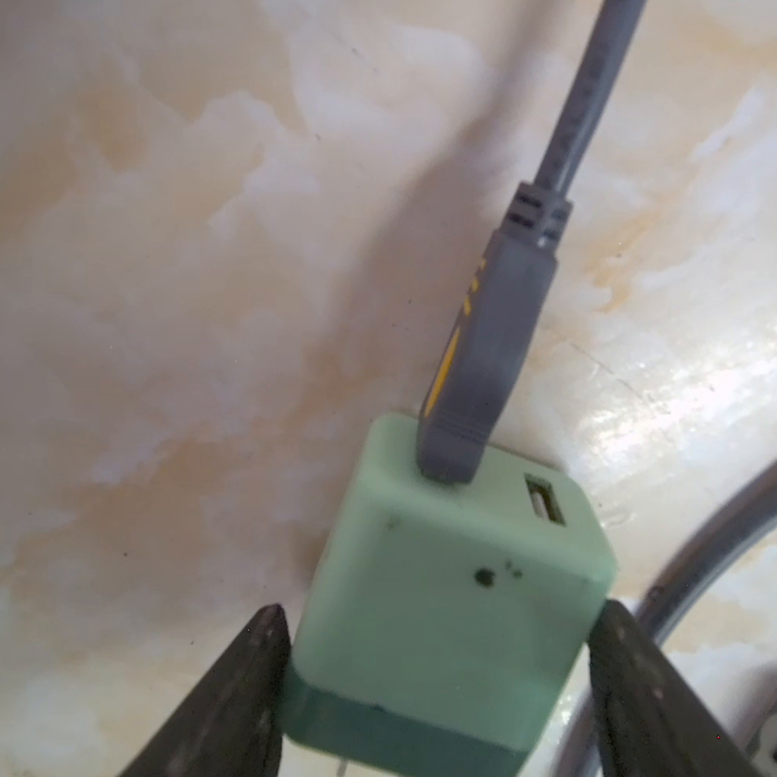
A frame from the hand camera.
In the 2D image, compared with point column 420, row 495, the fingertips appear lower.
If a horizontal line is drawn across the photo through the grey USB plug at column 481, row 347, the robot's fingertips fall below it.
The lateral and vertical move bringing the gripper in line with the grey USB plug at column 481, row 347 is 0.2 in to the right and 2.2 in up.
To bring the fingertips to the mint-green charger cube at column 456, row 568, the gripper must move 0.1 in to the right, 1.2 in up and 0.5 in back.
